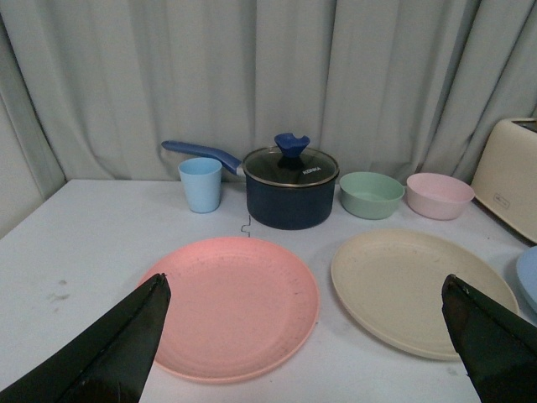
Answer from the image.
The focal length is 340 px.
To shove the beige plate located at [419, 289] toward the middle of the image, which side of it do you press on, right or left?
right

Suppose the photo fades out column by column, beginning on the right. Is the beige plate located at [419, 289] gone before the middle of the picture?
yes

